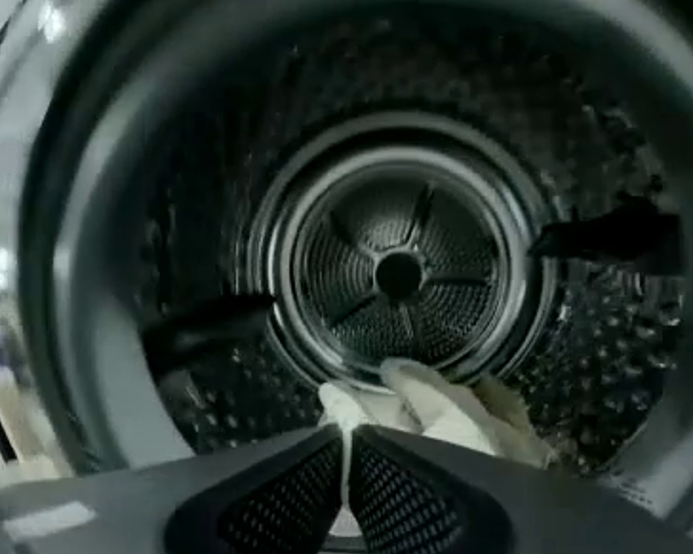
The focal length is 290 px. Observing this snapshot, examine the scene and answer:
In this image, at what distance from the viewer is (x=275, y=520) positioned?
70 mm

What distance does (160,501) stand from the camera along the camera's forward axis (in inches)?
1.98

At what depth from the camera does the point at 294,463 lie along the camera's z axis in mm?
81

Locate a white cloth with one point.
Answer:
[457,412]

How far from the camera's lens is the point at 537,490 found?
5.6 cm

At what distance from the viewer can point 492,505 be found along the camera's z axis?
53 millimetres

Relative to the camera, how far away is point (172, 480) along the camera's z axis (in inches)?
2.27

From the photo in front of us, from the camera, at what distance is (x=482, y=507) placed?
53 millimetres
